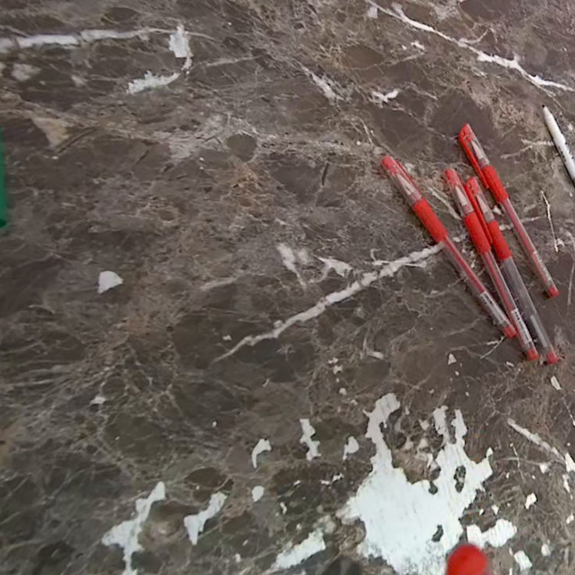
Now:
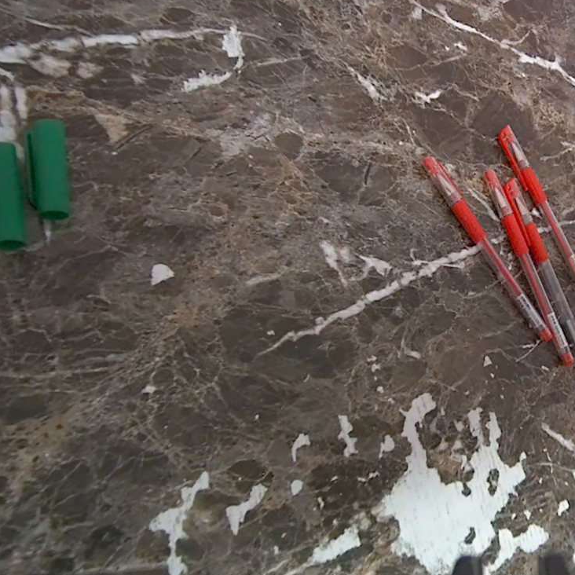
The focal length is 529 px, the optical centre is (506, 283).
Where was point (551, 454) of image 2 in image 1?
[518, 448]
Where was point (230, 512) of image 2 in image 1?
[188, 522]
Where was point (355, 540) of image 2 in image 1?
[320, 544]
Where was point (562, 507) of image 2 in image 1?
[530, 501]
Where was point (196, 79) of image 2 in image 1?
[142, 80]
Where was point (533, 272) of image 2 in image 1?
[496, 270]
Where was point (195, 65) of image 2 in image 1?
[141, 66]
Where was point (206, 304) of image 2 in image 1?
[158, 311]
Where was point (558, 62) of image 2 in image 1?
[516, 60]
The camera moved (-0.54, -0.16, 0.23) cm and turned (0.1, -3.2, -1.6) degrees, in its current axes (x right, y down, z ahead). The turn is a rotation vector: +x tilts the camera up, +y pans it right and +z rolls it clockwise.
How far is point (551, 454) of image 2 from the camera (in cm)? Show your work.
Match in image 1: (518, 448)
Lens distortion: small, but non-square pixels can throw off triangulation
Depth by eye ≈ 36.2 cm
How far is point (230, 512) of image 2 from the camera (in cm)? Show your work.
Match in image 1: (188, 522)
Lens distortion: small, but non-square pixels can throw off triangulation
Depth by eye ≈ 24.0 cm
